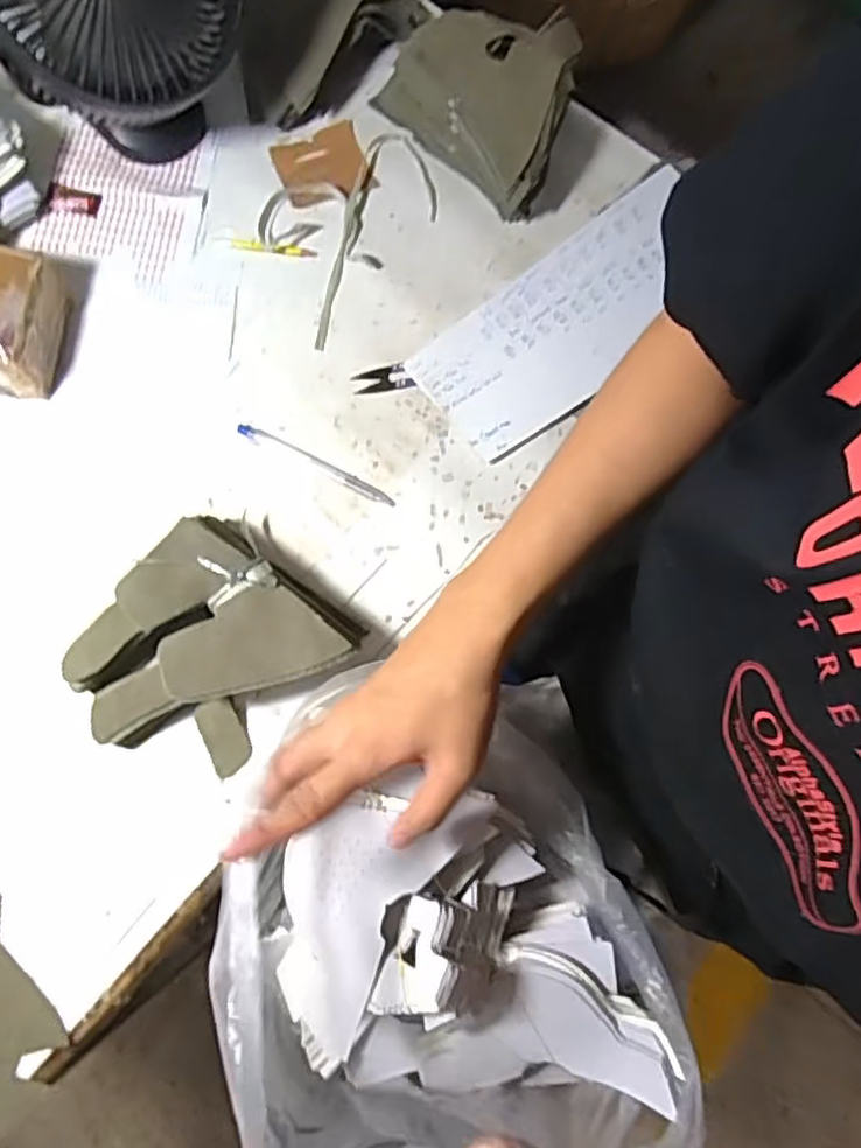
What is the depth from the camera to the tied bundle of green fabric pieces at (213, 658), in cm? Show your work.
Opposite edges: (280, 566), (102, 745)
Physical span across the line of sight ≈ 18.3 cm
Apparent span = √((280 − 102)² + (745 − 566)²) = 252 px
Focal length ≈ 740 px
Depth = focal length × physical span / apparent span = 740 × 18.3 / 252 = 53.7 cm
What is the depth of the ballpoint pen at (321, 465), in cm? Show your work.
Opposite edges: (238, 425), (396, 504)
Physical span across the line of sight ≈ 14.4 cm
Apparent span = √((396 − 238)² + (504 − 425)²) = 177 px
Depth = focal length × physical span / apparent span = 740 × 14.4 / 177 = 60.2 cm
